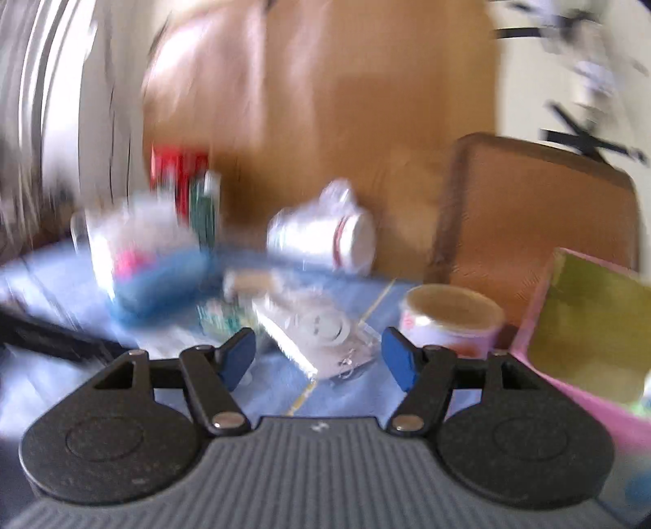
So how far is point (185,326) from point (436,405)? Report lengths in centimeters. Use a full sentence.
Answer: distance from point (185,326) to point (436,405) is roughly 27 cm
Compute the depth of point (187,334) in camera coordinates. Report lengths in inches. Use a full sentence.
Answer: Point (187,334) has a depth from the camera of 10 in.
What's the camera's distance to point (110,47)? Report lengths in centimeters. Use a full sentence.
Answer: The distance from the camera to point (110,47) is 52 cm.
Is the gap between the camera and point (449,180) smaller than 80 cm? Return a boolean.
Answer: True
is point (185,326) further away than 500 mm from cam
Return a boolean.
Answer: False
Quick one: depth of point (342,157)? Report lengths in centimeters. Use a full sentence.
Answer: From the lens, point (342,157) is about 48 cm away.
